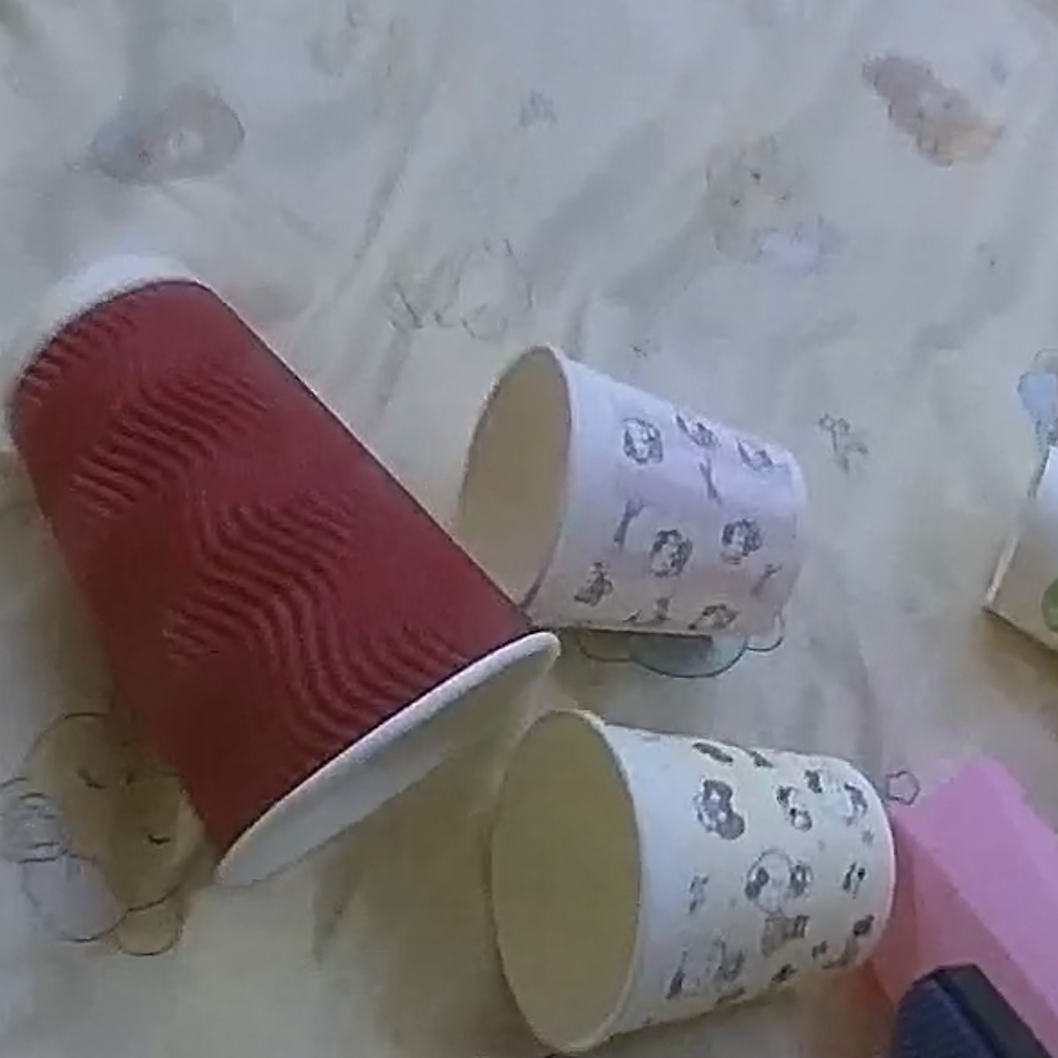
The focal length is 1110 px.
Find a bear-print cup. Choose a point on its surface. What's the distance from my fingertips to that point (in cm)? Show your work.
Where the fingertips would meet: pixel (415, 941), depth ≈ 13.1 cm
Bear-print cup: pixel (684, 876), depth ≈ 19.8 cm
Forward = object depth - fingertip depth = 19.8 - 13.1 = 6.7 cm
Right of the fingertips ≈ 4.9 cm
Down from the fingertips ≈ 0.7 cm
Distance = sqrt(forward^2 + right^2 + down^2) = sqrt(6.7^2 + 4.9^2 + 0.7^2) = 8.3 cm
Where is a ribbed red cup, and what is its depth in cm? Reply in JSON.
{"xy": [251, 579], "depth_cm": 20.9}
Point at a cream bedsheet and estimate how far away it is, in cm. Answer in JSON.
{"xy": [774, 38], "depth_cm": 43.0}
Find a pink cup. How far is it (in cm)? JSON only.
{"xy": [1044, 939], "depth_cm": 20.8}
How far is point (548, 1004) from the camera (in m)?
0.225
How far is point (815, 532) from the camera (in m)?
0.313
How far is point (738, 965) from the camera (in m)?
0.208
